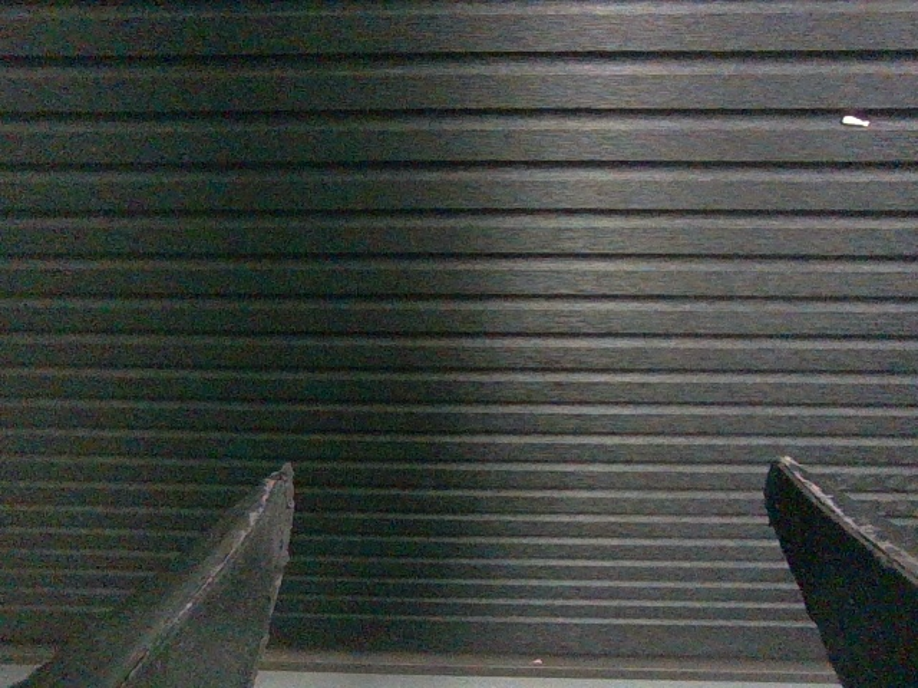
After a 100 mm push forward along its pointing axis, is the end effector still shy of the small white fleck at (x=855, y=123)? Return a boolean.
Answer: true
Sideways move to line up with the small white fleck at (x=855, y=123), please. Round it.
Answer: 0.16 m to the right
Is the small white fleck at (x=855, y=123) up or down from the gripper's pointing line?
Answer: up
